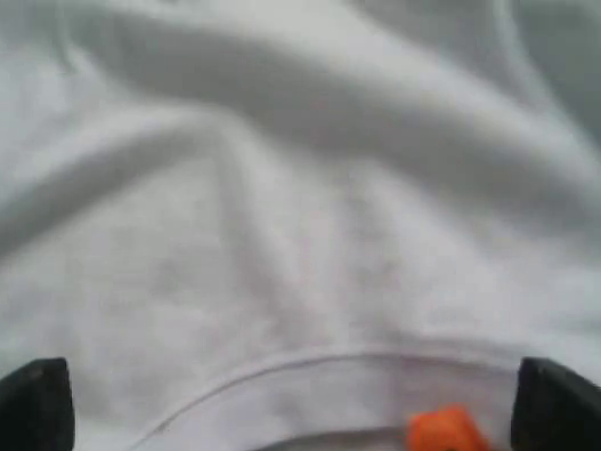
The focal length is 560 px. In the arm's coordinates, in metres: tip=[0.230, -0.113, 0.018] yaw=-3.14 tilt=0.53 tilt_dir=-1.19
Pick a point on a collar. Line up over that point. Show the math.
Collar: at (303, 378)
Going straight down, the gripper lands at: (325, 381)
Error right in the image ~ -0.006 m
Error up in the image ~ 0.000 m
Image right, in the arm's axes = (cos(yaw), sin(yaw)) = (cos(-3.14), sin(-3.14)) = (-1.000, -0.002)
Image up, in the arm's axes = (-sin(yaw), cos(yaw)) = (0.002, -1.000)
Move = error right * image right + error up * image up = -0.006 * (-1.000, -0.002) + 0.000 * (0.002, -1.000) = (0.006, 0.000) m
Target = tip + move = (0.230, -0.113) + (0.006, 0.000) = (0.236, -0.113) m
Length of the move = sqrt(0.006**2 + 0.000**2) = 0.006 m
Lined up already (within 0.02 m)? 0.006 < 0.02, so yes
